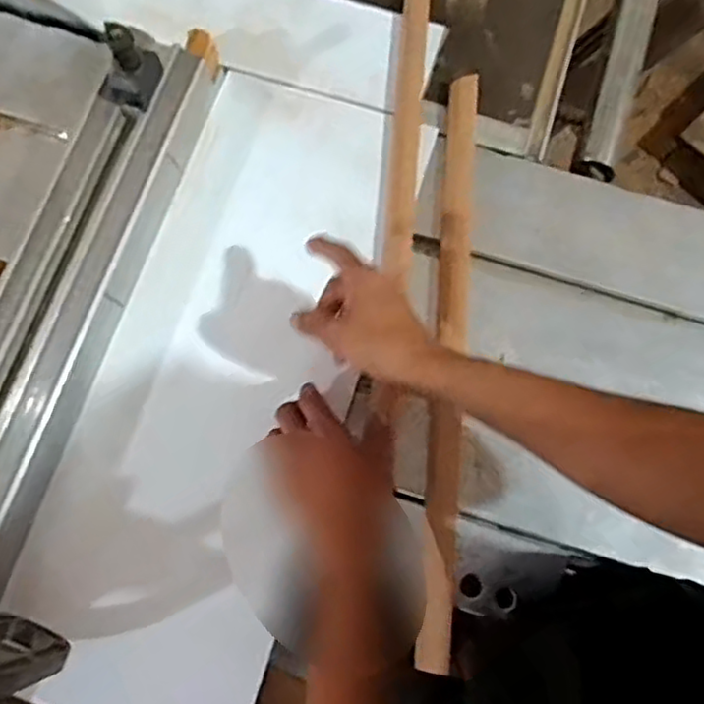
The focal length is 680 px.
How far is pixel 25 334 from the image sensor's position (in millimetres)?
586

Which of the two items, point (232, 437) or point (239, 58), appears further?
point (239, 58)

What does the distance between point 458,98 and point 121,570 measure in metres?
0.549

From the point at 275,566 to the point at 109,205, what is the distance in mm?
356

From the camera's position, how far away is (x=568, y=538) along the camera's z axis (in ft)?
1.966

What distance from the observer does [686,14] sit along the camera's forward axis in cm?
101.9

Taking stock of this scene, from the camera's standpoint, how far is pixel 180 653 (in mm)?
570

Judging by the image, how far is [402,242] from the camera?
2.158ft

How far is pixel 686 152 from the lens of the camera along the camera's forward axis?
1.585m

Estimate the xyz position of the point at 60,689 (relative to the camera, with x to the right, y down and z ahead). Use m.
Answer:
(-0.235, 0.273, 0.552)

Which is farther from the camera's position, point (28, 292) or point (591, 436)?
point (28, 292)

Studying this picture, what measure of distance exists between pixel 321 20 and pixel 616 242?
38.8 cm

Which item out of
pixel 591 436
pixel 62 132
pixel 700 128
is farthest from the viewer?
pixel 700 128

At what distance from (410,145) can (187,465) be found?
1.236 feet

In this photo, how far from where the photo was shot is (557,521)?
0.602 meters

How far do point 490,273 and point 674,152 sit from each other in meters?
1.204

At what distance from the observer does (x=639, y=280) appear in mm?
662

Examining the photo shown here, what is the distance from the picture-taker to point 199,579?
1.936 ft

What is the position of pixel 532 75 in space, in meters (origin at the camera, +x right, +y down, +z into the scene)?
(0.189, -0.290, 0.717)

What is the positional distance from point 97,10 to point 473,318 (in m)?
0.514

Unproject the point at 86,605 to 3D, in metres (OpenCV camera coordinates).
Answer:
(-0.222, 0.211, 0.570)

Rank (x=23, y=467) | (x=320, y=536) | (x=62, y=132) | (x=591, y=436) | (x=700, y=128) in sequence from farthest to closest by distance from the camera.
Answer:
(x=700, y=128)
(x=62, y=132)
(x=23, y=467)
(x=320, y=536)
(x=591, y=436)

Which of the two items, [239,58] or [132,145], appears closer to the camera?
[132,145]
